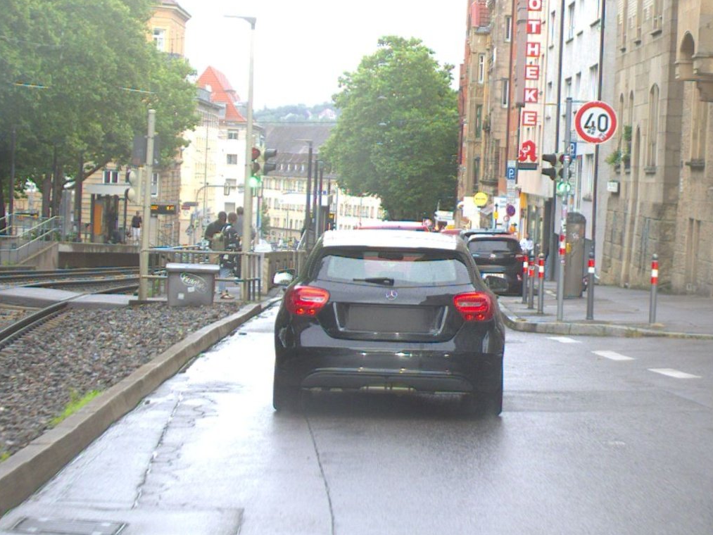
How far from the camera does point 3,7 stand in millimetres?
77166

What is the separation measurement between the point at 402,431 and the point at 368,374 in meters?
0.48

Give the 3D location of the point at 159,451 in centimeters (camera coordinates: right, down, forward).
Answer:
(-124, 115, 1521)

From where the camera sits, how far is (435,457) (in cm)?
1535

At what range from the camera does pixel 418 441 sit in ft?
53.1

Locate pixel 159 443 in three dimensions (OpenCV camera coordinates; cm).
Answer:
(-128, 113, 1567)

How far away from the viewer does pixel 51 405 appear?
61.2 ft

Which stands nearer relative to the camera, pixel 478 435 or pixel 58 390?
pixel 478 435

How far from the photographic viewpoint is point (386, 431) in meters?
17.6

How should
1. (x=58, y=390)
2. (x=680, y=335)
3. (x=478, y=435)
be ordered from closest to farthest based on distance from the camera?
(x=478, y=435), (x=58, y=390), (x=680, y=335)

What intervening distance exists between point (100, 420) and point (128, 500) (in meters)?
2.82

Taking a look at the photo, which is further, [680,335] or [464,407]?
[680,335]

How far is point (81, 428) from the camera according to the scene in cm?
1522

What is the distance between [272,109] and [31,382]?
23.2 metres

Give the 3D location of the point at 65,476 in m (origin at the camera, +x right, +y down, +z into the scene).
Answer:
(-1.62, 1.16, 13.47)

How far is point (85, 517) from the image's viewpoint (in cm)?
1200

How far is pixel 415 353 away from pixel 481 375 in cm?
52

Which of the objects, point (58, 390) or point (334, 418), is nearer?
point (334, 418)

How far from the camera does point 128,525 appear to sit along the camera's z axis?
11.6 metres

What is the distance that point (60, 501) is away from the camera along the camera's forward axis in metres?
12.6

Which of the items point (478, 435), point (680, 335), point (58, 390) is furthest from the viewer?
point (680, 335)

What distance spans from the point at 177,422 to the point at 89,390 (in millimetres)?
1839

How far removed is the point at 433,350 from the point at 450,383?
270 mm
